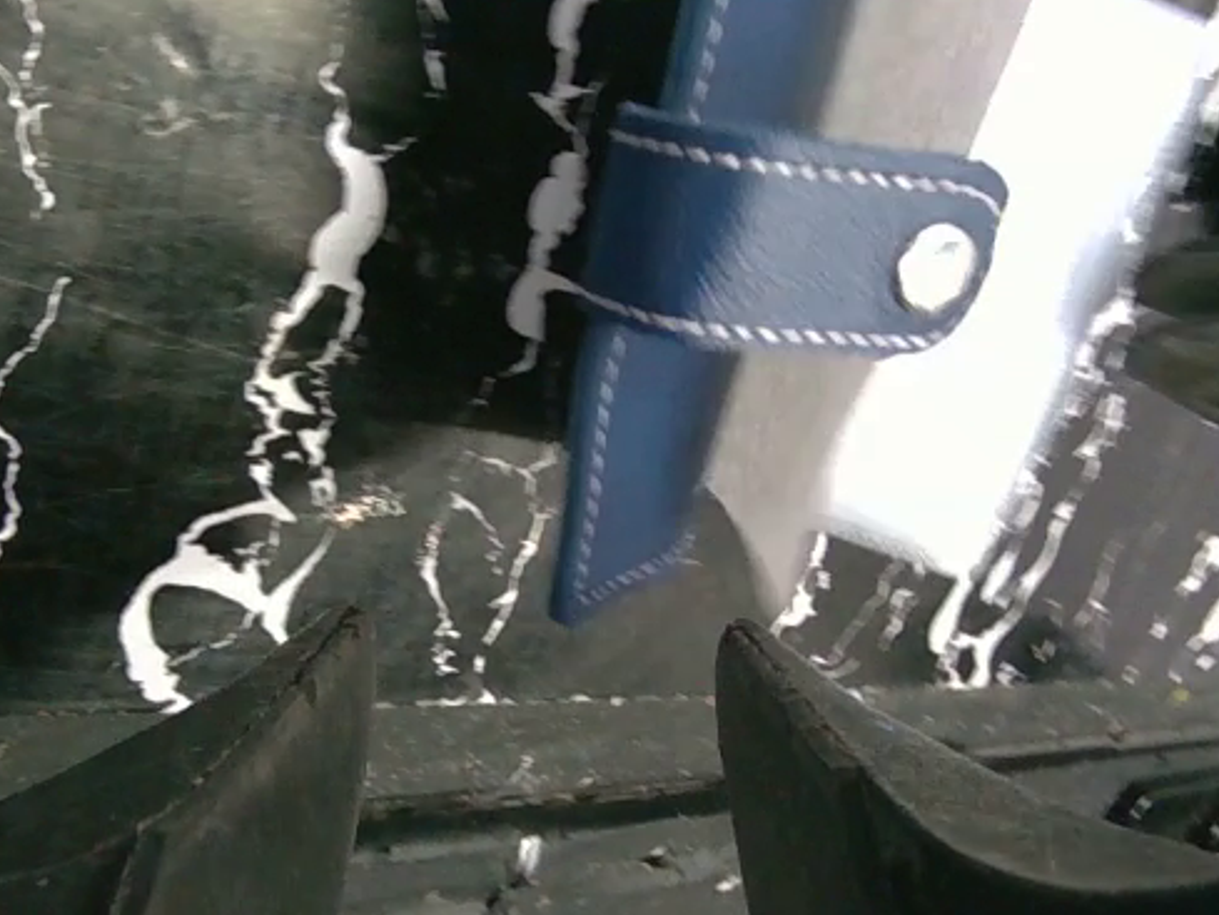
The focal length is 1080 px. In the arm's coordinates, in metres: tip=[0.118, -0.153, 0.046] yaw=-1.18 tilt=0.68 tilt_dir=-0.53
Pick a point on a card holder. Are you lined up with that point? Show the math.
Card holder: pixel (783, 240)
Where the gripper would land if lowered straight down: (418, 530)
Error right in the picture ~ 0.012 m
Error up in the picture ~ 0.059 m
Picture right, in the arm's axes = (cos(yaw), sin(yaw)) = (cos(-1.18), sin(-1.18)) = (0.381, -0.925)
Picture up, in the arm's axes = (-sin(yaw), cos(yaw)) = (0.925, 0.381)
Move = error right * picture right + error up * picture up = 0.012 * (0.381, -0.925) + 0.059 * (0.925, 0.381) = (0.059, 0.011) m
Goal = tip + move = (0.118, -0.153) + (0.059, 0.011) = (0.177, -0.142) m
Distance to move = sqrt(0.059**2 + 0.011**2) = 0.060 m
Lined up (within 0.02 m)? 0.060 >= 0.02, so no
